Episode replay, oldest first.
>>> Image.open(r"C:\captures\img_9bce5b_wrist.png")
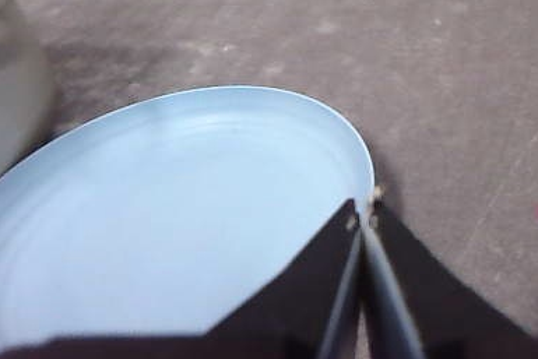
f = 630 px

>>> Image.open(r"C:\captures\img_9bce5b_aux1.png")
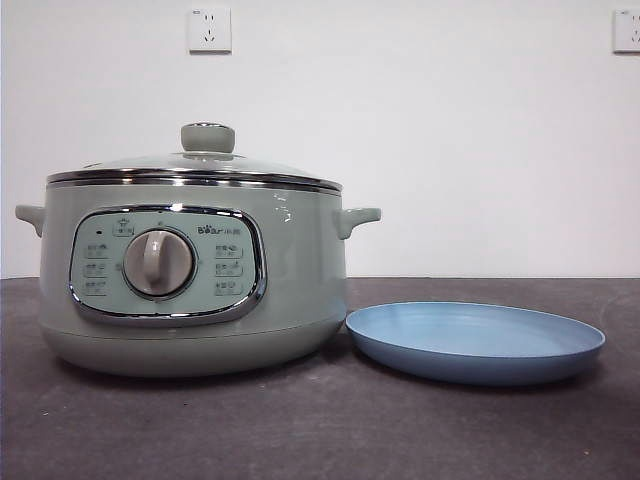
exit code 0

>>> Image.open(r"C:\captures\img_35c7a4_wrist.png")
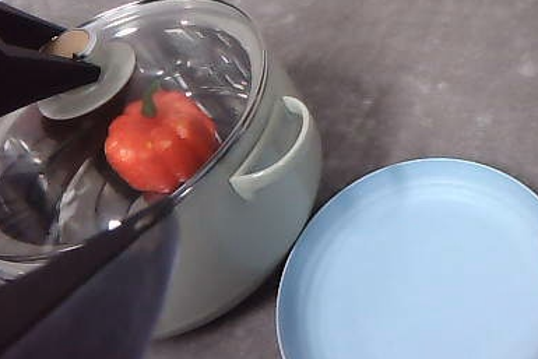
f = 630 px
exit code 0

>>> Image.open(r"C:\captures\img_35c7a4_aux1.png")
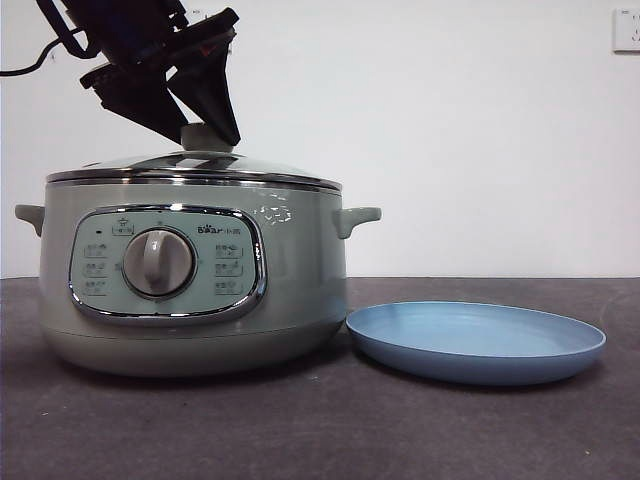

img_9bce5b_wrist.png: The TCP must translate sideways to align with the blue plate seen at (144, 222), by 0.109 m to the left.
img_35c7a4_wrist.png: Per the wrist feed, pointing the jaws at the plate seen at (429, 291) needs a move down.
